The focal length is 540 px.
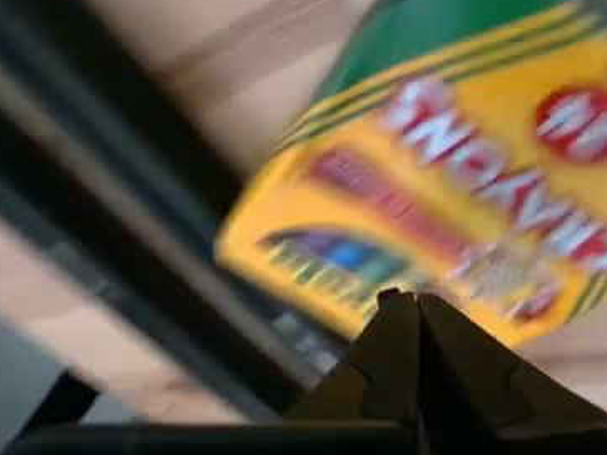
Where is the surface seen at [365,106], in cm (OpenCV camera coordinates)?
(1.1, -2.1, 9.5)

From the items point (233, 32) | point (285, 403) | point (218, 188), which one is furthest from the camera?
point (285, 403)

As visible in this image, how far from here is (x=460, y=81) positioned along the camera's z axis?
3.36 inches

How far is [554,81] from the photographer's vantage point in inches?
3.15

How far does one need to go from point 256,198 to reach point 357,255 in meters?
0.025

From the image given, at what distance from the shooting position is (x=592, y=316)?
0.148 metres

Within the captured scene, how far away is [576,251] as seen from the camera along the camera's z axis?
9.9 centimetres

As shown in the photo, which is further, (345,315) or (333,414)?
(345,315)

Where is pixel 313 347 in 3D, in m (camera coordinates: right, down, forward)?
(0.004, 0.037, 0.168)

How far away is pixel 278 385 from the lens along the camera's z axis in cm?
20.6

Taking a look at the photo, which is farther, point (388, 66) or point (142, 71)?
point (142, 71)

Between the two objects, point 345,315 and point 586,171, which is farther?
point 345,315

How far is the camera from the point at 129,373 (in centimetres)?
26.6

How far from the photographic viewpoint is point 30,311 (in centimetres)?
25.3

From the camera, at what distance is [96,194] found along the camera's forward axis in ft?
0.576

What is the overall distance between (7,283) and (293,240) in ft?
0.562

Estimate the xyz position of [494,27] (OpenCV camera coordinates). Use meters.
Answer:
(0.029, -0.030, 0.078)

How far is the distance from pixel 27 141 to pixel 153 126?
0.052 meters

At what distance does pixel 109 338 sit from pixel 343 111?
0.626 feet

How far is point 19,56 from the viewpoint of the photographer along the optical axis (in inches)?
5.02

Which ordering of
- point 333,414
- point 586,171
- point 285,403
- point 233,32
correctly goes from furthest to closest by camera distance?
point 285,403 → point 233,32 → point 586,171 → point 333,414

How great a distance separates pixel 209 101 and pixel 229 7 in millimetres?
27

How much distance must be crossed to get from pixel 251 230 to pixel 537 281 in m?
0.064
